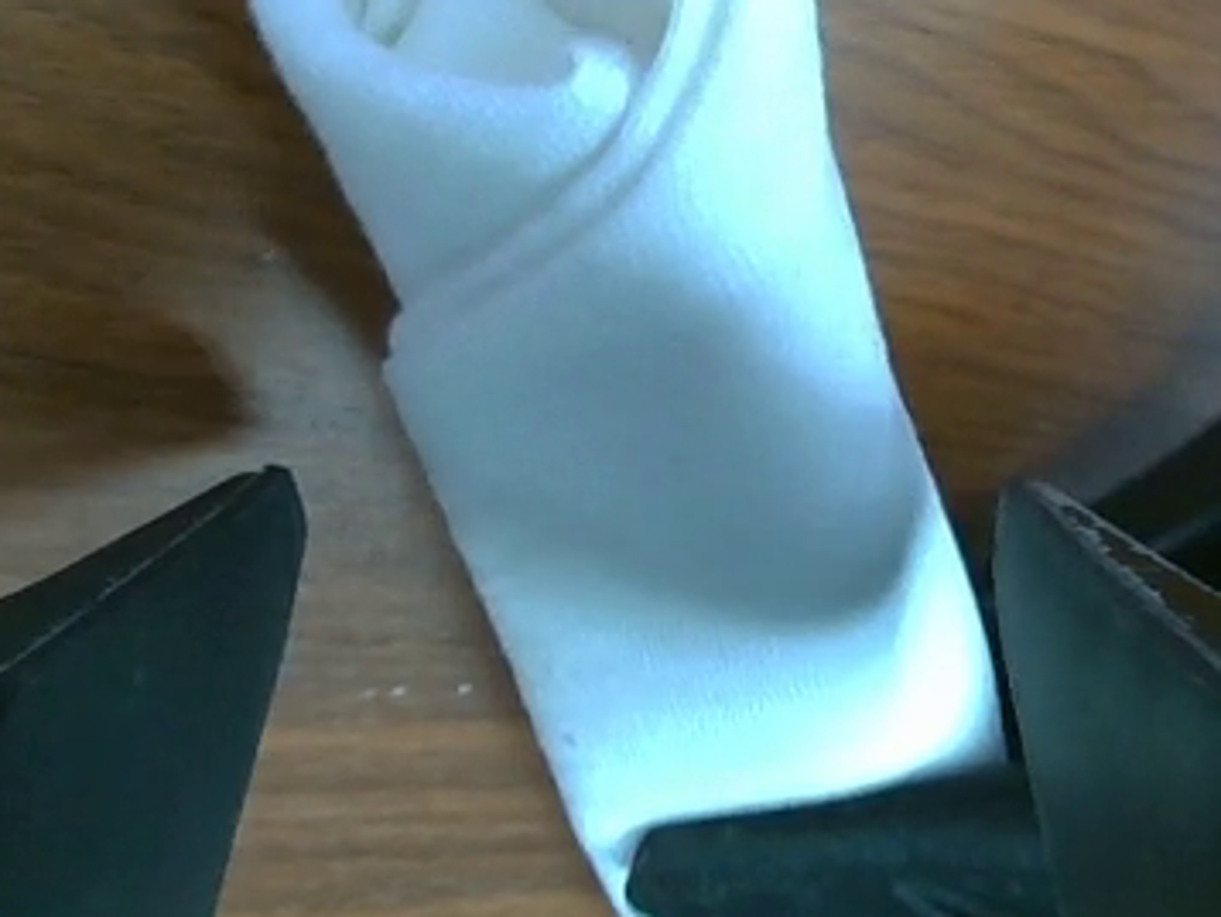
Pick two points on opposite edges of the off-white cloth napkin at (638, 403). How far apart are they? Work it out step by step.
True size: about 5.1 cm
Edges: (422, 454), (885, 346)
Size in the image = sqrt((885 - 422)^2 + (454 - 346)^2) = 475 px
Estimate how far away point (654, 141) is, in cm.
11.9
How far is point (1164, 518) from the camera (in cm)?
20.1
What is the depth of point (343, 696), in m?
0.184
